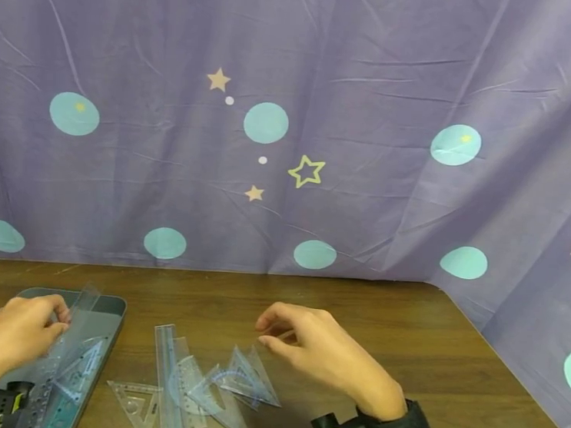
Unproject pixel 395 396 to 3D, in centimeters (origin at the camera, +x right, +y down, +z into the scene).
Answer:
(10.2, 19.0, 35.7)

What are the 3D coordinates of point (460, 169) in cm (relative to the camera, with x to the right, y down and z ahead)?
(28.7, -8.2, 65.3)

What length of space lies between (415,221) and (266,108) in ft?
1.191

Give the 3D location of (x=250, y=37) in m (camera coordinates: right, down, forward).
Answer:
(-0.051, -0.282, 0.517)

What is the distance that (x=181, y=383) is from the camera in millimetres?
510

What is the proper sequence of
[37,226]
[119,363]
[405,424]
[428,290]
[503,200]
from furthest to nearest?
[428,290]
[503,200]
[37,226]
[119,363]
[405,424]

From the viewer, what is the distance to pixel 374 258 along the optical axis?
30.37 inches

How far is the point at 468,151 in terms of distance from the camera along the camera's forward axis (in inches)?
25.16

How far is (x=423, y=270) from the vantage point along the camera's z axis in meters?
0.814

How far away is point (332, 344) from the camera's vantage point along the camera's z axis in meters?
0.372

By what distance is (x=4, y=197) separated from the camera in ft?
1.879

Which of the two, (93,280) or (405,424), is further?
(93,280)

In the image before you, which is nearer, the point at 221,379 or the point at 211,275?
the point at 221,379

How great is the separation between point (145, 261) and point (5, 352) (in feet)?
1.403

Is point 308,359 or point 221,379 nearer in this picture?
point 308,359

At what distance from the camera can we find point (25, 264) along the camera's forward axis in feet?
2.160

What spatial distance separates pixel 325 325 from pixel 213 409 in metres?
0.243

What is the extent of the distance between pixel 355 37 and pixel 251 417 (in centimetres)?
60.1

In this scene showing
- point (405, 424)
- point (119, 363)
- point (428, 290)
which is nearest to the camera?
point (405, 424)

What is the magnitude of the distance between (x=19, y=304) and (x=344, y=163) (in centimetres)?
51.8

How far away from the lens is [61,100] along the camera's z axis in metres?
0.495

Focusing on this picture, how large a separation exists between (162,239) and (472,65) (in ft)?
1.992

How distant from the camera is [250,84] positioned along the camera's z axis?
55.4 cm
